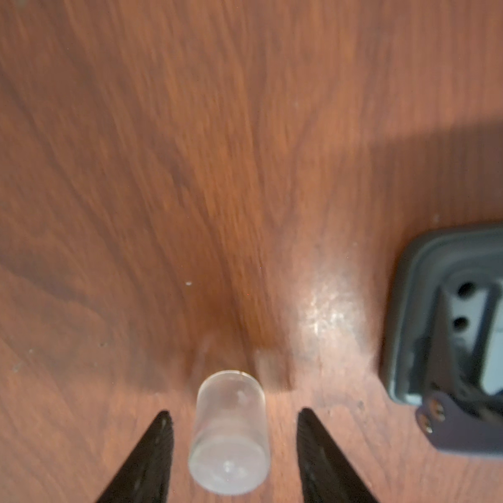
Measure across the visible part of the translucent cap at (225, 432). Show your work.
Real size ~ 2.4 cm
Edges: (194, 432), (268, 432)
Apparent size = 268 - 194 = 74 px
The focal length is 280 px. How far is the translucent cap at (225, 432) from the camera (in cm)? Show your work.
Distance from the camera = focal length * real size / apparent size = 280 * 2.4 / 74 = 9.1 cm
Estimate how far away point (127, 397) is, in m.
0.117
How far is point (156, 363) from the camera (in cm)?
11.0
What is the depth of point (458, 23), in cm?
7.2
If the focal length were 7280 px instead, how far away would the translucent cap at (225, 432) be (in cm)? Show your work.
Distance from the camera = focal length * real size / apparent size = 7280 * 2.4 / 74 = 236.1 cm
